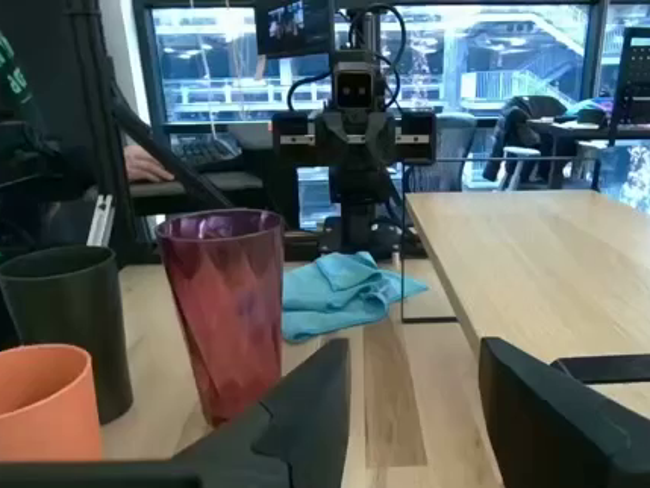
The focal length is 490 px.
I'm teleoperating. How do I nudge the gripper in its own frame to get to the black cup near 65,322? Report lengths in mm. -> The gripper should go 230 mm left, 98 mm down and 215 mm forward.
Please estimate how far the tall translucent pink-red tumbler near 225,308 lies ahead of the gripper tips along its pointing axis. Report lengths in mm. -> 212 mm.
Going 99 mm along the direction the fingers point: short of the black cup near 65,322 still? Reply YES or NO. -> YES
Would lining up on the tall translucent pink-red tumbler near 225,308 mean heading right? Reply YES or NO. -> NO
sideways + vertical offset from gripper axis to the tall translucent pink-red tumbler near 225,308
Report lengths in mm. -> You'd move 114 mm left and 85 mm down.
